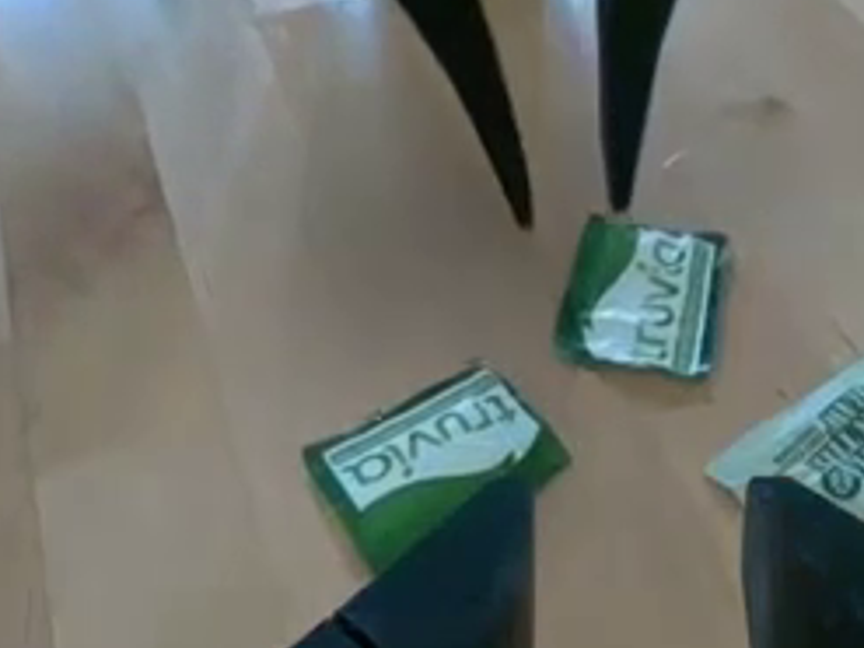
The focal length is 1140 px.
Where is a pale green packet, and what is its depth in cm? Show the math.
Pixel: (638, 316)
Endpoints: (568, 287), (717, 307)
Size in the image = sqrt((717 - 568)**2 + (307 - 287)**2) = 150 px
Actual size ~ 4.0 cm
Distance from the camera = focal length * actual size / size in the image = 1140 * 4.0 / 150 = 30.4 cm
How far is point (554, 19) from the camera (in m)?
0.394
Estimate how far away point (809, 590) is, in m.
0.084
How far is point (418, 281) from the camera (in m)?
0.310
